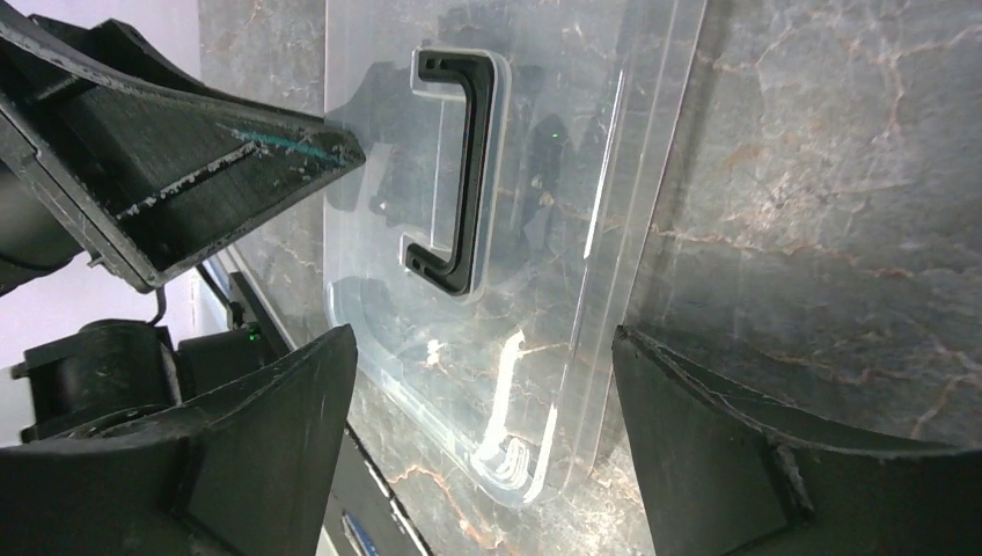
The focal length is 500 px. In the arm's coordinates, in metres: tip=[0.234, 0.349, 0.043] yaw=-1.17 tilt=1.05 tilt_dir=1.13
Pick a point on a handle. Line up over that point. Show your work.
Handle: at (464, 68)
Where the gripper would land: (561, 316)
Offset right in the image ~ -0.017 m
Offset up in the image ~ 0.079 m
Image right, in the arm's axes = (cos(yaw), sin(yaw)) = (cos(-1.17), sin(-1.17)) = (0.390, -0.921)
Image up, in the arm's axes = (-sin(yaw), cos(yaw)) = (0.921, 0.390)
Move = offset right * image right + offset up * image up = -0.017 * (0.390, -0.921) + 0.079 * (0.921, 0.390) = (0.066, 0.046) m
New position = tip + move = (0.234, 0.349) + (0.066, 0.046) = (0.300, 0.395) m
Length of the move = sqrt(0.066**2 + 0.046**2) = 0.080 m
Already lined up (within 0.02 m)? 0.080 >= 0.02, so no
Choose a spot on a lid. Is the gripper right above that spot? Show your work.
Lid: at (506, 101)
Where the gripper would land: (561, 316)
Offset right in the image ~ -0.027 m
Offset up in the image ~ 0.073 m
Image right, in the arm's axes = (cos(yaw), sin(yaw)) = (cos(-1.17), sin(-1.17)) = (0.390, -0.921)
Image up, in the arm's axes = (-sin(yaw), cos(yaw)) = (0.921, 0.390)
Move = offset right * image right + offset up * image up = -0.027 * (0.390, -0.921) + 0.073 * (0.921, 0.390) = (0.057, 0.053) m
New position = tip + move = (0.234, 0.349) + (0.057, 0.053) = (0.291, 0.402) m
Length of the move = sqrt(0.057**2 + 0.053**2) = 0.078 m
Lined up (within 0.02 m)? 0.078 >= 0.02, so no
